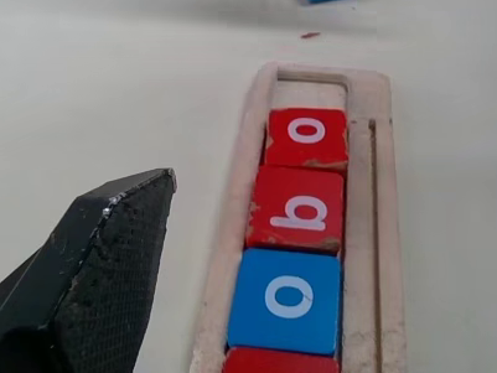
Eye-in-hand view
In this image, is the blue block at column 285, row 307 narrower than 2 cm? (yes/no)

No.

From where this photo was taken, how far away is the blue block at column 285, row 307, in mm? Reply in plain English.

Looking through the camera, the blue block at column 285, row 307 is about 144 mm away.

